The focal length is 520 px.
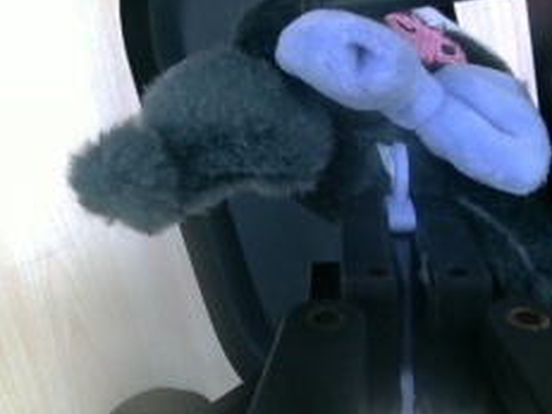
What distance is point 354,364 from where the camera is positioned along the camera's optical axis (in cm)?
6.2

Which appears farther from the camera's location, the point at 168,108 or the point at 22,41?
the point at 22,41

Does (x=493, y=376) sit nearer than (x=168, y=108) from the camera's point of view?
Yes

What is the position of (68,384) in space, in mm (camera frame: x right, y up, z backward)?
(-125, -108, -335)

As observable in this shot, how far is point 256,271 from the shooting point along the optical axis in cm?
29.6

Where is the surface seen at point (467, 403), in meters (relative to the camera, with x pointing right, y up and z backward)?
(0.030, -0.031, -0.078)

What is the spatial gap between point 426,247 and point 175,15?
0.229 m

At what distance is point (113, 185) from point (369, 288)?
0.155 feet

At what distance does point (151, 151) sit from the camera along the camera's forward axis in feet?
0.304

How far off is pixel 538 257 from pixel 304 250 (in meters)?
0.199

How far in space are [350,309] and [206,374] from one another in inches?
10.32

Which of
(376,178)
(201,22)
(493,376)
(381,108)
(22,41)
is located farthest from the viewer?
(22,41)

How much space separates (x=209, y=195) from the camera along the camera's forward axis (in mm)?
99

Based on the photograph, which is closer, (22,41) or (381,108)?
(381,108)

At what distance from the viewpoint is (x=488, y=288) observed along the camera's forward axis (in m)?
0.074

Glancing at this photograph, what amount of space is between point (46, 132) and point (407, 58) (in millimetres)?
264

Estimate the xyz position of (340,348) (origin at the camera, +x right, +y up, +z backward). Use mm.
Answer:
(8, -18, -65)

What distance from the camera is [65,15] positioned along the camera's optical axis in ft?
0.937

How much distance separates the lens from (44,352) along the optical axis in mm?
333

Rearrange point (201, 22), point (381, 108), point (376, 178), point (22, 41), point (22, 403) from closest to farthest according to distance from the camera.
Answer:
1. point (381, 108)
2. point (376, 178)
3. point (201, 22)
4. point (22, 41)
5. point (22, 403)

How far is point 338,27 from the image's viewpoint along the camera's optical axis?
8.2cm

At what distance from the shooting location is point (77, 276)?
0.318 meters

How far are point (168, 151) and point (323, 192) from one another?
0.036 metres
